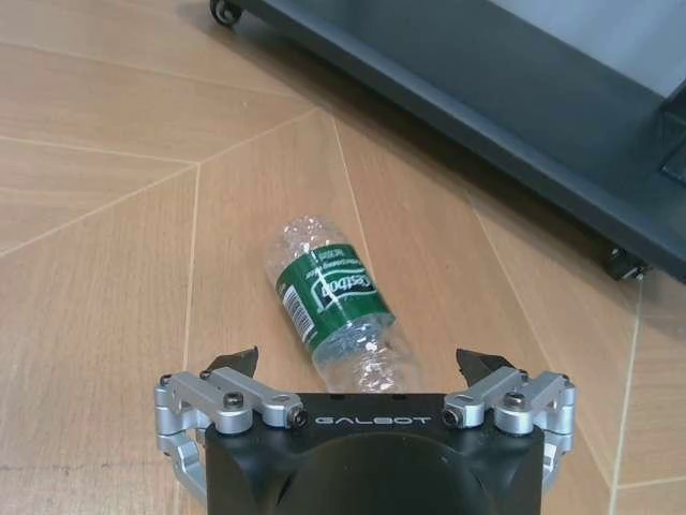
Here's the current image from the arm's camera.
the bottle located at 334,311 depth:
24.9 centimeters
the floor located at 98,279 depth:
26.7 centimeters
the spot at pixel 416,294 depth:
34.3 centimeters
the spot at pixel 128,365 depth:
24.0 centimeters
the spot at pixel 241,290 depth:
29.4 centimeters
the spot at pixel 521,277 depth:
39.5 centimeters
